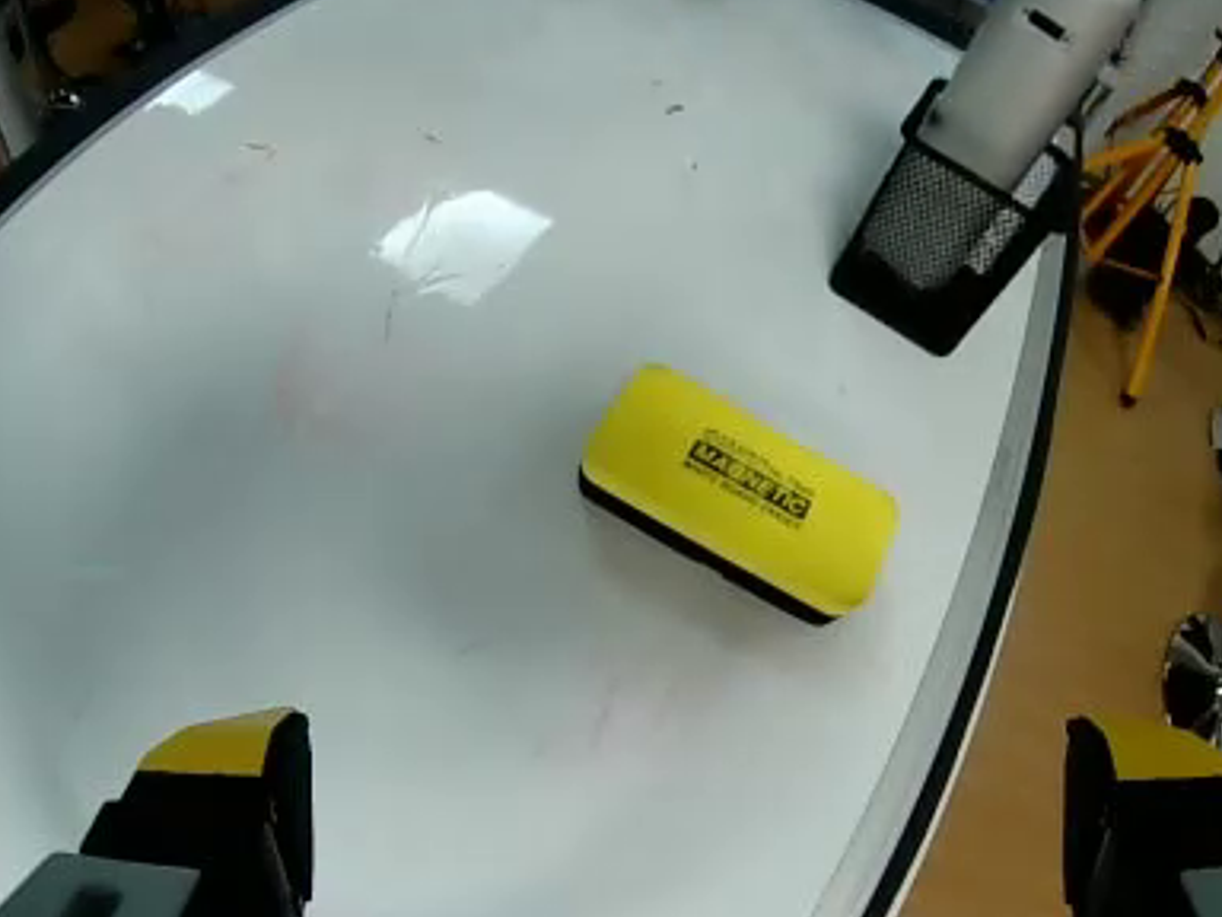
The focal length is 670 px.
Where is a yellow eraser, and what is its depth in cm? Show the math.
Location: (682, 460)
Opposite edges: (601, 417), (878, 575)
Apparent size = sqrt((878 - 601)**2 + (575 - 417)**2) = 319 px
Real size ~ 10.9 cm
Distance = focal length * real size / apparent size = 670 * 10.9 / 319 = 22.9 cm
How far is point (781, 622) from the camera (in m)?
0.23
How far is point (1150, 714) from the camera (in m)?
1.08
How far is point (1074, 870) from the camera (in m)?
0.07
